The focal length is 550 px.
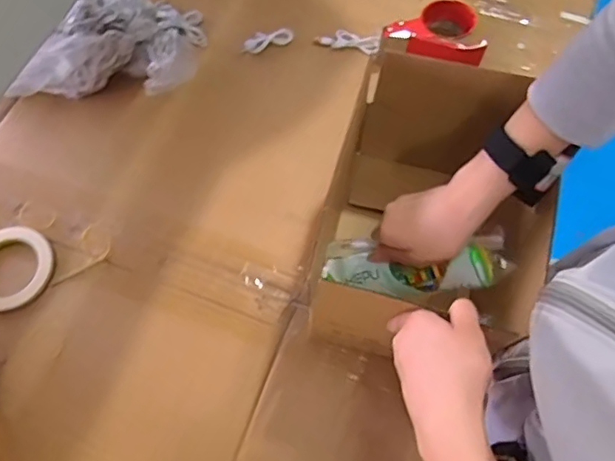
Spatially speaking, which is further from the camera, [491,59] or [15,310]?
[491,59]

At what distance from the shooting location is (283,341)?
634 mm

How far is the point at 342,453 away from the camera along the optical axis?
0.586 meters

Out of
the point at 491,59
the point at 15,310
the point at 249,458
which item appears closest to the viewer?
the point at 249,458

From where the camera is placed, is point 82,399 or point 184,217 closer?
point 82,399

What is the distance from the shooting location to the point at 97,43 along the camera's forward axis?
74.0 cm

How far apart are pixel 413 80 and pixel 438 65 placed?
32 millimetres

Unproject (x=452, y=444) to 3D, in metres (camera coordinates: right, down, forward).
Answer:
(0.092, 0.136, 0.356)

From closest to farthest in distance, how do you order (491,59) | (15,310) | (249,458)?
(249,458)
(15,310)
(491,59)

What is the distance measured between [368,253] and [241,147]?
28.3 centimetres

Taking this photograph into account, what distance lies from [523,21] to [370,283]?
549mm

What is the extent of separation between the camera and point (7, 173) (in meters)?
0.737

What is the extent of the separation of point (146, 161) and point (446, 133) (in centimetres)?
39.4

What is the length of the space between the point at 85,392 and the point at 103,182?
0.909ft

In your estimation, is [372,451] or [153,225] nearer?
[372,451]

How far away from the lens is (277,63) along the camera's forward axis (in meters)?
0.826

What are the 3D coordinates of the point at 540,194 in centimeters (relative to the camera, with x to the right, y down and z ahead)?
(20.8, -3.2, 50.7)

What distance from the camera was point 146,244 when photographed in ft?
2.246

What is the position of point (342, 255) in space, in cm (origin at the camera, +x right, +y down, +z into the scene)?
(3.7, 2.7, 58.9)

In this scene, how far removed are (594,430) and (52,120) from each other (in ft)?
2.505

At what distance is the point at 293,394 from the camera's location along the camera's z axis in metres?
0.607

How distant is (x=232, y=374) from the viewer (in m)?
0.616

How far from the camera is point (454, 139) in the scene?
665 millimetres
